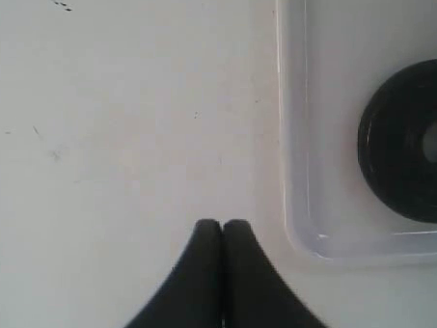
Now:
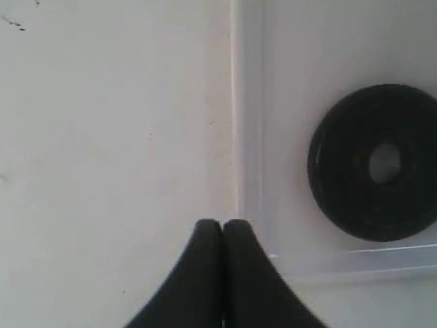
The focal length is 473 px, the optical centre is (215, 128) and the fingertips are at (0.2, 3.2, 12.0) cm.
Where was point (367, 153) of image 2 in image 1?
[420, 132]
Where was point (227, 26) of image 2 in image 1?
[271, 5]
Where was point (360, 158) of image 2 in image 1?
[414, 137]
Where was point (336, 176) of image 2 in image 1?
[387, 155]
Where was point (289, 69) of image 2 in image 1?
[337, 48]
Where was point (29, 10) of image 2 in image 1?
out of view
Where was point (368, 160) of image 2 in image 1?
[421, 139]
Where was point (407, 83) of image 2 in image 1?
out of view
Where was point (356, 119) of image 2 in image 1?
[408, 96]
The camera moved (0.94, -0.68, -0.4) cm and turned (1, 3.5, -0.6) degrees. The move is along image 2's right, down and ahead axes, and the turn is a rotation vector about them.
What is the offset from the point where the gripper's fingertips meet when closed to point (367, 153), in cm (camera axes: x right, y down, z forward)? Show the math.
Match in image 1: (420, 132)
Lens distortion: small
With the camera's turn undone = (420, 132) rotated by (-1, -3.5, 0.6) degrees = (386, 142)
Parallax in x = 386 - 367 = 19 px
Pixels from centre = 386 - 215 = 171 px
Depth = (focal length * move right - pixels from centre * move ahead) / parallax = (473 * 0.94 - 171 * (-0.4)) / 19 = (444.62 - (-68.4)) / 19 = 513.02 / 19 = 27.0 cm
Right of the camera = (x - centre x) * depth / focal length = (367 - 215) * 27.0 / 473 = 8.7 cm
Down from the camera = (y - centre y) * depth / focal length = (153 - 128) * 27.0 / 473 = 1.4 cm
From the fingertips = (right, down, depth) - fingertips = (8.7, 1.4, 27.0) - (0.2, 3.2, 12.0) = (8.5, -1.8, 15.0) cm
Is that point where the fingertips would close? no
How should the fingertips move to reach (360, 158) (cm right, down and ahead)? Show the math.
Match in image 1: (414, 137)
Lens distortion: small, but there's too little parallax to triangulate reliably
Depth: about 27.0 cm
Right of the camera = (x - centre x) * depth / focal length = (360 - 215) * 27.0 / 473 = 8.3 cm
Down from the camera = (y - centre y) * depth / focal length = (158 - 128) * 27.0 / 473 = 1.7 cm
From the fingertips = (right, down, depth) - fingertips = (8.3, 1.7, 27.0) - (0.2, 3.2, 12.0) = (8.1, -1.5, 15.0) cm
Is that point where the fingertips would close? no
